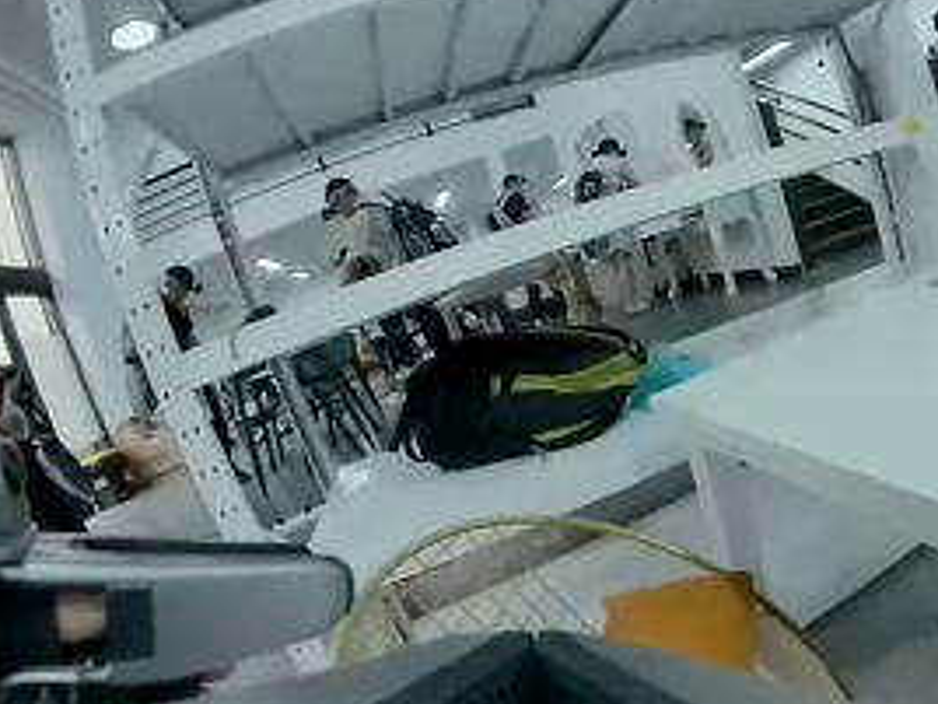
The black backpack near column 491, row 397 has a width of 21.1 cm.
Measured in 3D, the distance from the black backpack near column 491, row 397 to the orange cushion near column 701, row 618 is 50.2 cm.
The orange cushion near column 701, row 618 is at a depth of 55.3 cm.
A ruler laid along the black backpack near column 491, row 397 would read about 42.2 cm.
